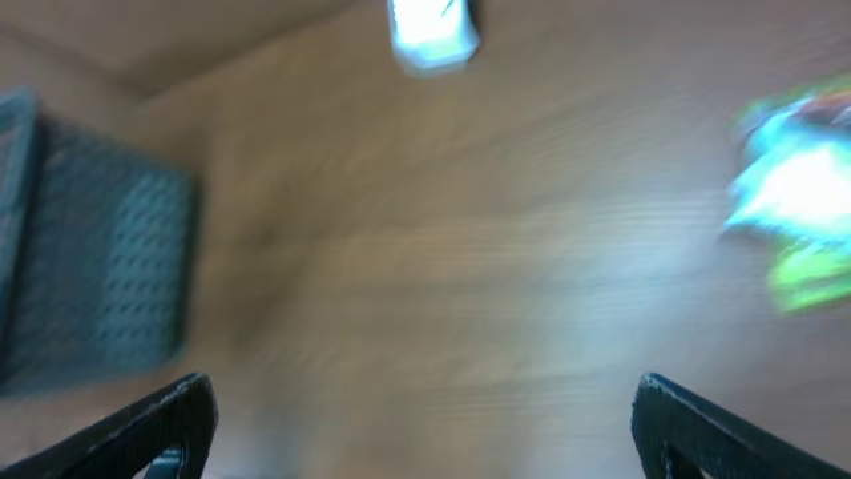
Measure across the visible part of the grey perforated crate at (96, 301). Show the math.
True size ≈ 35.8 cm
Opposite edges: (97, 136), (97, 378)
Apparent size = 378 - 136 = 242 px
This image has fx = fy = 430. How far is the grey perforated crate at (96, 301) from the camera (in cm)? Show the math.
Depth = focal length * true size / apparent size = 430 * 35.8 / 242 = 63.6 cm
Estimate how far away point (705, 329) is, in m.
0.382
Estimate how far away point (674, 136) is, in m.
0.423
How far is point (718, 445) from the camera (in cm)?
6.7
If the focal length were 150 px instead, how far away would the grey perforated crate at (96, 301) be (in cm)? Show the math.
Depth = focal length * true size / apparent size = 150 * 35.8 / 242 = 22.2 cm
